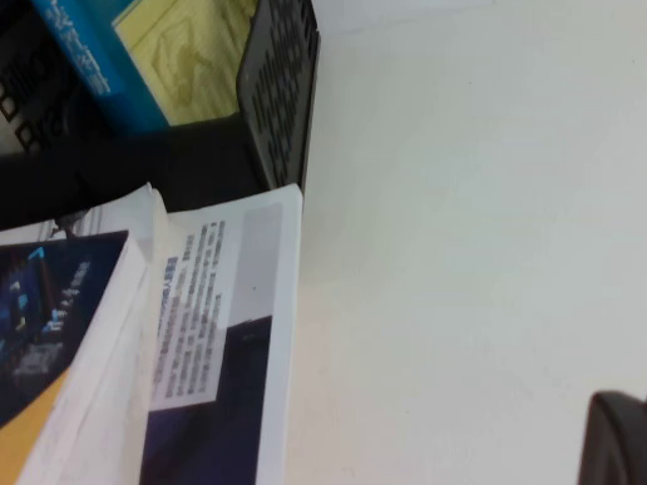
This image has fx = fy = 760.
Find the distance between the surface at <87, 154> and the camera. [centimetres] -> Depth: 35.1 cm.
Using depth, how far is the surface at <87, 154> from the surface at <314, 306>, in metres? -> 0.127 m
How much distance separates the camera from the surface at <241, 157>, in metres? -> Roughly 0.350 m.
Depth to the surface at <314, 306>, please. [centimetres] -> 37.1 cm from the camera.
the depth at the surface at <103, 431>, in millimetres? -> About 261 mm from the camera.
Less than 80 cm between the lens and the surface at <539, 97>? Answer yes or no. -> yes
